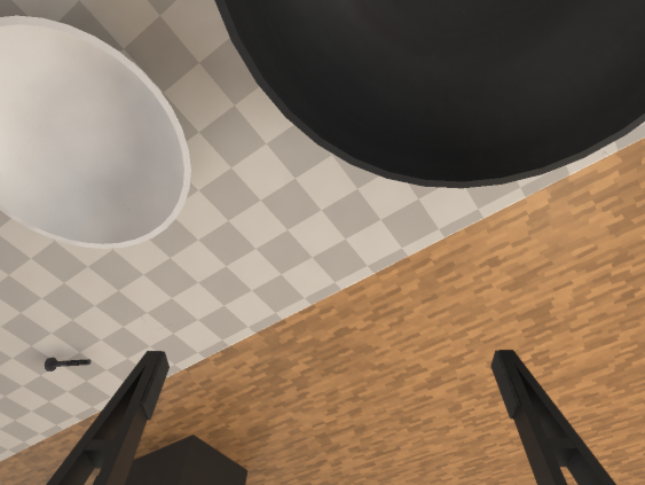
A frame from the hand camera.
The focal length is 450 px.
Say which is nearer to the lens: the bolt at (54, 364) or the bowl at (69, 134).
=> the bowl
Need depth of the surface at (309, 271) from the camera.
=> Close to 27.1 cm.
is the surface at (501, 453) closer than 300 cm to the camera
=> yes
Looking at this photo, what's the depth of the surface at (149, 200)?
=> 23.2 cm from the camera.
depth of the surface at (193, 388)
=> Looks like 174.4 cm.
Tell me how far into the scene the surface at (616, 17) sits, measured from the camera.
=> It's 16.7 cm away.
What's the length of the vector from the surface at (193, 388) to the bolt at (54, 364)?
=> I'd say 152.8 cm.
